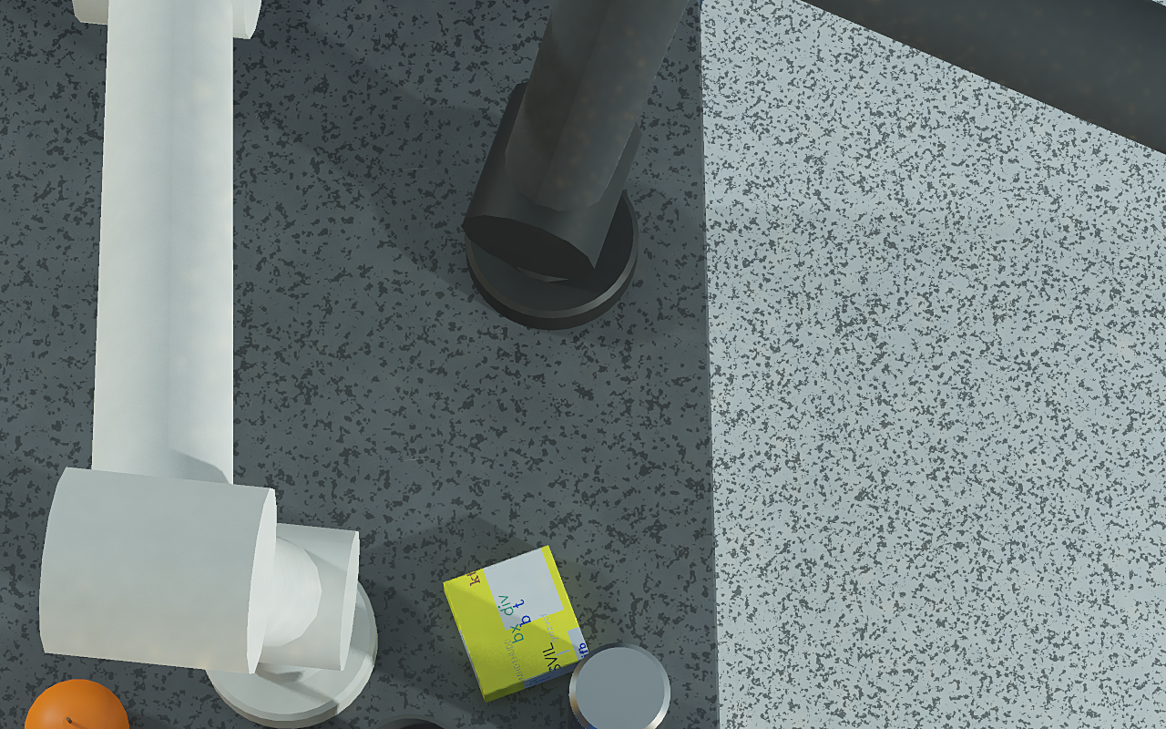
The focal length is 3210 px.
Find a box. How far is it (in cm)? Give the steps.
Pixel: (516, 623)
Edges: (495, 564), (539, 683)
Size in pixels = sqrt((539 - 495)^2 + (683 - 564)^2) = 127 px
Real size ≈ 8.8 cm
Distance = focal length * real size / size in pixels = 3210 * 8.8 / 127 = 222.4 cm
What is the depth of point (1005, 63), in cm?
169.0
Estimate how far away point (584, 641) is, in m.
2.190
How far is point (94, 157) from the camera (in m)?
2.321
